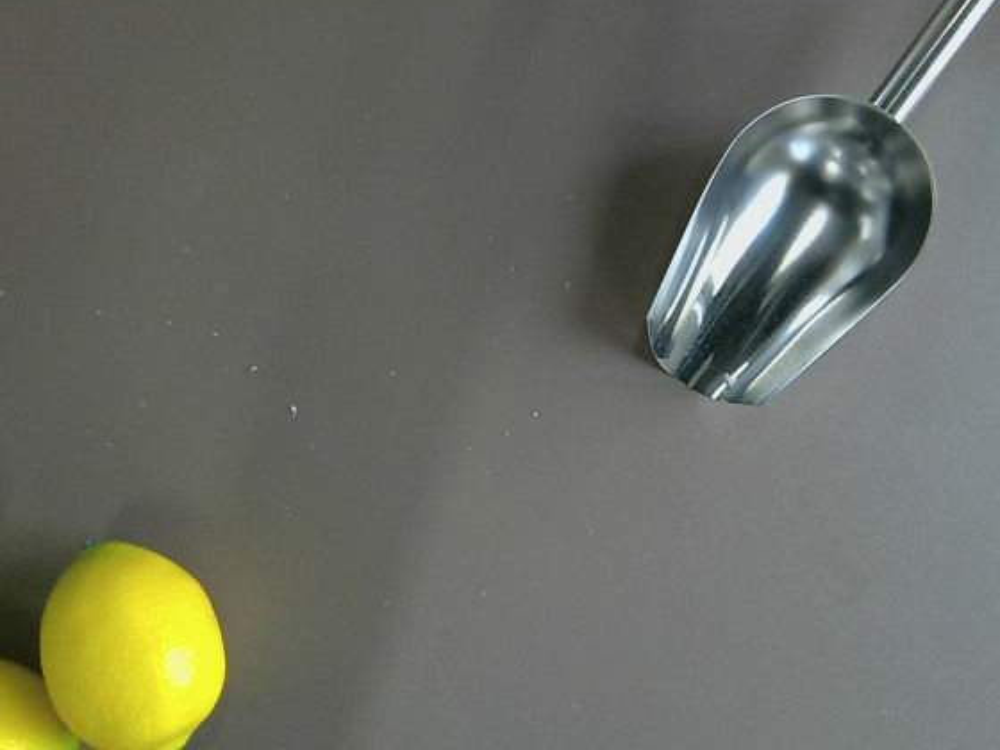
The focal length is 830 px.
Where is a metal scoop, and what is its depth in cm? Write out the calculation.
Location: (793, 249)
Endpoints: (759, 114), (933, 205)
Apparent size = √((933 − 759)² + (205 − 114)²) = 196 px
True size ≈ 8.6 cm
Depth = focal length × true size / apparent size = 830 × 8.6 / 196 = 36.4 cm
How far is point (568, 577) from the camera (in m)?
0.39
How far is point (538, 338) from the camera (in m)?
0.40
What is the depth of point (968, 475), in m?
0.40
